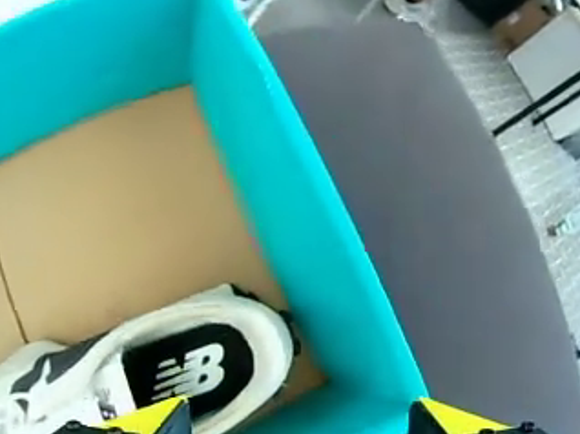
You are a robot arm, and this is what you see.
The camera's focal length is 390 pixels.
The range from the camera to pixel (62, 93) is 0.25 metres.
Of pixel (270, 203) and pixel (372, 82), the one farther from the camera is pixel (372, 82).
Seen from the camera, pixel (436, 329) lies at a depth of 0.33 metres.
